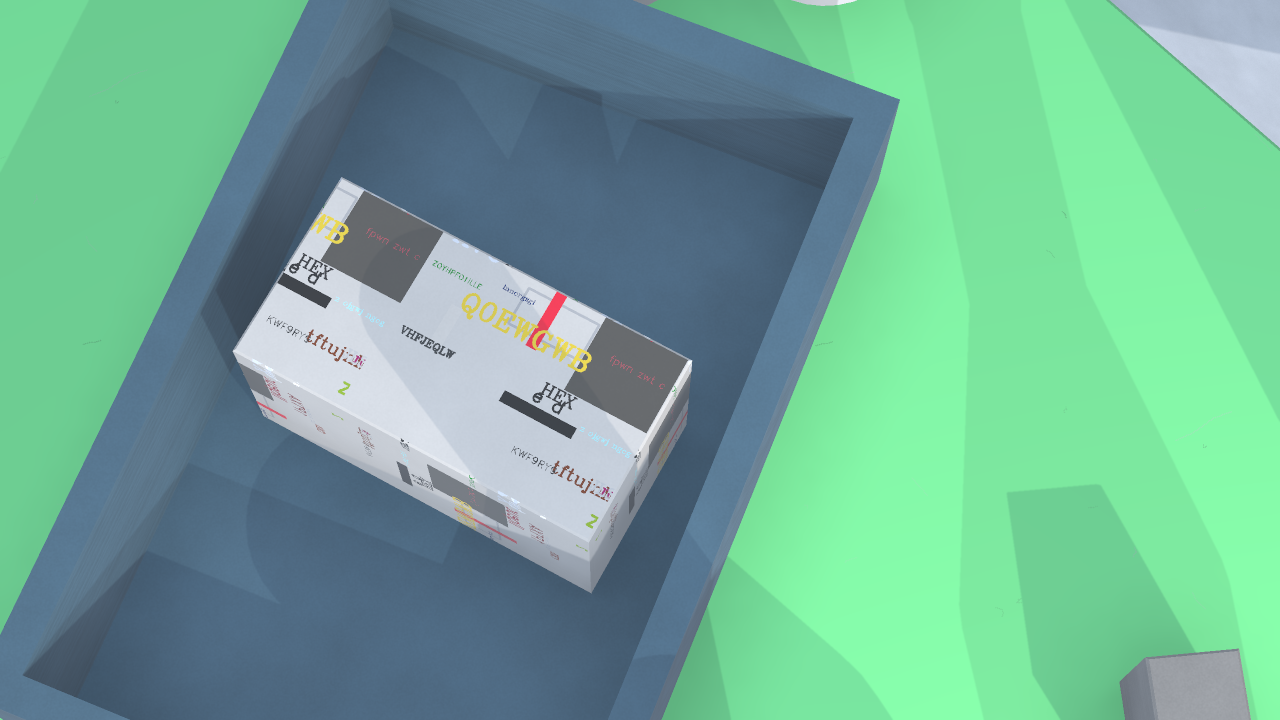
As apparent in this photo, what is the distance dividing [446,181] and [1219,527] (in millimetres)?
303

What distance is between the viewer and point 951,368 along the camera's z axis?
2.979 ft

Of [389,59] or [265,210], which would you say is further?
[389,59]

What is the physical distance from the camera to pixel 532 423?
817 mm

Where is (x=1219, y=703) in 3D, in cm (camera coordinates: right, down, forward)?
(18.9, 11.2, 82.6)

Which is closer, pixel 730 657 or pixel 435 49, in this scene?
pixel 730 657

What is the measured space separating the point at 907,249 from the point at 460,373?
0.190m

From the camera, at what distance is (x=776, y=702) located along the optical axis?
34.32 inches

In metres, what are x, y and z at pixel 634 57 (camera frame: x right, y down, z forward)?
(-0.002, -0.105, 0.881)

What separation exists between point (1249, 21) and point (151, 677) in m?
0.906

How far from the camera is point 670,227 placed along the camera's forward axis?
3.018 feet

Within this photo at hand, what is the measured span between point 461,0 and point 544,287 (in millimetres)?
125

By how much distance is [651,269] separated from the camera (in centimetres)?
91.5

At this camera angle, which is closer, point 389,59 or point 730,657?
point 730,657

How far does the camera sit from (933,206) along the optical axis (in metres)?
0.927

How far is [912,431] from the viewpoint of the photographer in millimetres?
901

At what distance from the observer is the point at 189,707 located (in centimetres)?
86.7

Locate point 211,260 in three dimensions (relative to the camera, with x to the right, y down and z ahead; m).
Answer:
(-0.142, -0.033, 0.839)

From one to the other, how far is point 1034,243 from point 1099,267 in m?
0.025

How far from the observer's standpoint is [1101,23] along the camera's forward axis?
949 mm

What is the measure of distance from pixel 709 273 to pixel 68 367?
0.232 m
